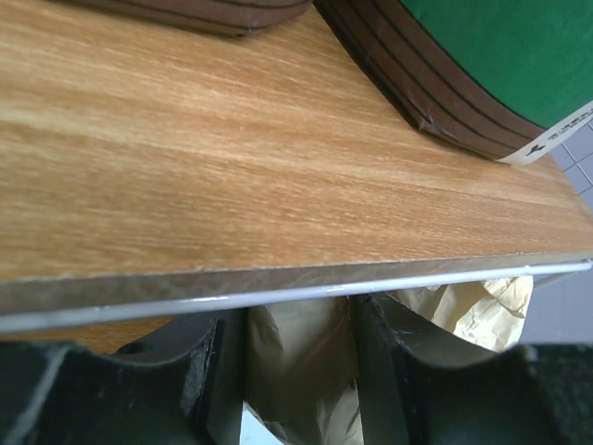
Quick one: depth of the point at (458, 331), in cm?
13.4

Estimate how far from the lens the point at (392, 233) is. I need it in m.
0.076

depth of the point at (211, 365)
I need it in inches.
2.9

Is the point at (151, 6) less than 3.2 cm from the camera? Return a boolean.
False

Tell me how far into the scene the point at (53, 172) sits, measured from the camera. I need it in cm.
4.4

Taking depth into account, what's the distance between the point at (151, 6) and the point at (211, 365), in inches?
2.5

